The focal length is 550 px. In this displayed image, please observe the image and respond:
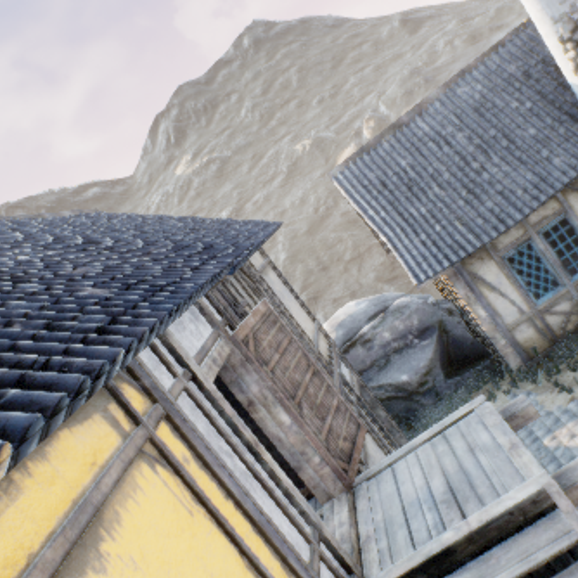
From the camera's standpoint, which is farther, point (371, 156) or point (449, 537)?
point (371, 156)

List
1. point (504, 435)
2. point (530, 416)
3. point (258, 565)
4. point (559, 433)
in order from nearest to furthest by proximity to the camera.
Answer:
point (258, 565), point (504, 435), point (530, 416), point (559, 433)

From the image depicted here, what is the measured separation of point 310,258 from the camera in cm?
4855

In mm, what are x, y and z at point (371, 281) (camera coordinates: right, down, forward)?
(6161, -604, 41758)

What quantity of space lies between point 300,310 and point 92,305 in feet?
27.5

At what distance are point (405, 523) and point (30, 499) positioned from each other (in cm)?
370

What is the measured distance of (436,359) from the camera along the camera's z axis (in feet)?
44.8

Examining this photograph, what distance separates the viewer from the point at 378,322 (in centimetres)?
1428

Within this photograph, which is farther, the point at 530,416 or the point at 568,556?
the point at 530,416

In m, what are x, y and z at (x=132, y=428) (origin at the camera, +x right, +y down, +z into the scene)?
(-0.97, 0.86, 3.43)

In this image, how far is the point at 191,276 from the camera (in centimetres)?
463

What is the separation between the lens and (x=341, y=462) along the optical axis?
633cm

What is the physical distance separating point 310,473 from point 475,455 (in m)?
1.84

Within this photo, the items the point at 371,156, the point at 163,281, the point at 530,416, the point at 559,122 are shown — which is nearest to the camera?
the point at 163,281

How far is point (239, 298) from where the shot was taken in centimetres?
784

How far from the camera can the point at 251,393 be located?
608 cm

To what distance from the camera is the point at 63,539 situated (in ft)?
7.78

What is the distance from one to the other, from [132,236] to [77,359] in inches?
221

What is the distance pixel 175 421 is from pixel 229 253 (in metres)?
2.76

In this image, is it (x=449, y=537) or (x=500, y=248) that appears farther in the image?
(x=500, y=248)

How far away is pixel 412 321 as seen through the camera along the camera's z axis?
14.1 m

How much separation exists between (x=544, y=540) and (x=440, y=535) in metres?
0.80

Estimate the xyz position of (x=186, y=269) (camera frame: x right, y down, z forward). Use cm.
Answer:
(-91, -18, 485)
